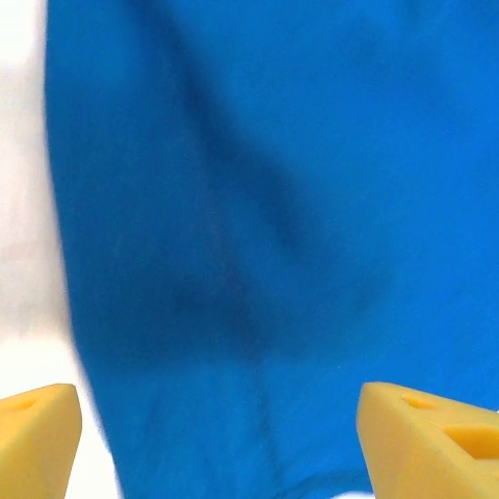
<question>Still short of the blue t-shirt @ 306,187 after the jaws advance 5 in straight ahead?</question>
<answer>no</answer>
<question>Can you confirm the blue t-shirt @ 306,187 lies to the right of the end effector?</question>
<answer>yes</answer>
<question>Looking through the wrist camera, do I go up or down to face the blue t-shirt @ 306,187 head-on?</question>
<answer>up</answer>
